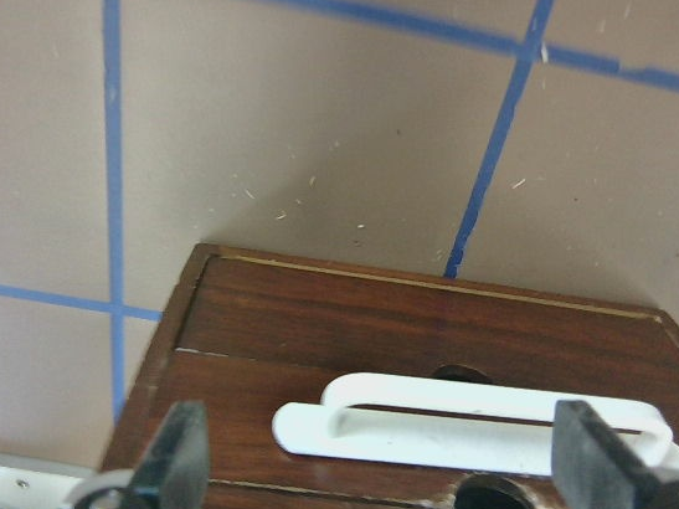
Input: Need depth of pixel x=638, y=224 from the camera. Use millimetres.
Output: I'd estimate 393 millimetres.
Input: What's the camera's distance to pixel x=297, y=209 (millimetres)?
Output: Roughly 395 millimetres from the viewpoint.
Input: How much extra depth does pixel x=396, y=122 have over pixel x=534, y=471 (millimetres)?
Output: Just about 87 millimetres.
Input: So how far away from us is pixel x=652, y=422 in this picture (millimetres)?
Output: Looks like 284 millimetres.
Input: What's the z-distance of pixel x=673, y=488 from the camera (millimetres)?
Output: I'd estimate 98 millimetres.
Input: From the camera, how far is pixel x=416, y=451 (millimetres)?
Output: I'd say 271 millimetres.
